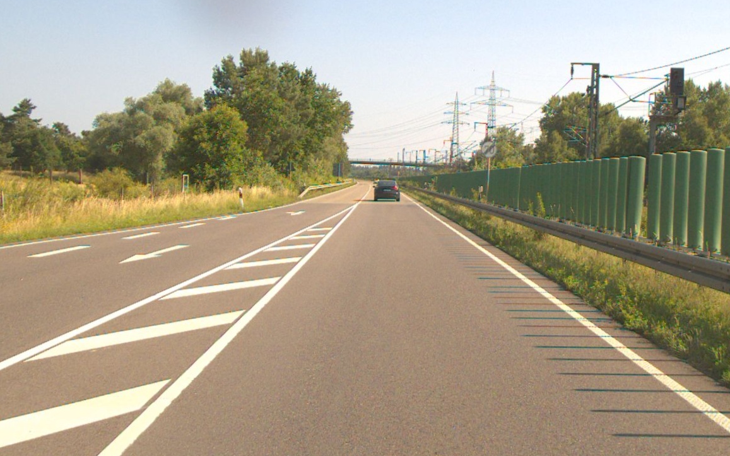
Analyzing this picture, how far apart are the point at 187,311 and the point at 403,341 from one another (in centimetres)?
332

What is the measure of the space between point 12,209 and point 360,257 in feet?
47.0

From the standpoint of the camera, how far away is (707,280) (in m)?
11.3

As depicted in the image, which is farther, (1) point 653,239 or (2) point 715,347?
(1) point 653,239

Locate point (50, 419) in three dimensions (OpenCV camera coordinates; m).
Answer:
(-1.98, 1.14, 6.60)

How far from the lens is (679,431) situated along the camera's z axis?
6331 millimetres

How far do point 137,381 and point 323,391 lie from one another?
1463mm

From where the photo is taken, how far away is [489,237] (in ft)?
88.1

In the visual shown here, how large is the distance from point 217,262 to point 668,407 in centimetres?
1255

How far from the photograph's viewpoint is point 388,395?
727 cm

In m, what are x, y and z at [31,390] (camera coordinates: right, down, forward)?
(-2.40, 1.11, 7.54)

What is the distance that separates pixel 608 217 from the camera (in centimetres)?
1778

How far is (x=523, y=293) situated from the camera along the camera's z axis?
13.8 meters

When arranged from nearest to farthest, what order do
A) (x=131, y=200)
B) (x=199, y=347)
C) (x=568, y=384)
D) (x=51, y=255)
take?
(x=568, y=384) → (x=199, y=347) → (x=51, y=255) → (x=131, y=200)

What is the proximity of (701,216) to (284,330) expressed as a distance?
577cm

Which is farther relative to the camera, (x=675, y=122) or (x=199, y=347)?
(x=675, y=122)

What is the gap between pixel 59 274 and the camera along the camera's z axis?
635 inches

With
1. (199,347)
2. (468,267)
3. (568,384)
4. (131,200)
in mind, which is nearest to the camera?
(568,384)

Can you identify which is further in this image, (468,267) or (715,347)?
(468,267)

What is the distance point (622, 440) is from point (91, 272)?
11796mm

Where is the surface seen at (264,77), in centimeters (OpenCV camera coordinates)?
(-765, -1084, 7709)

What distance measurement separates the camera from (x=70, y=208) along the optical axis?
3185cm

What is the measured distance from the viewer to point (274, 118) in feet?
243
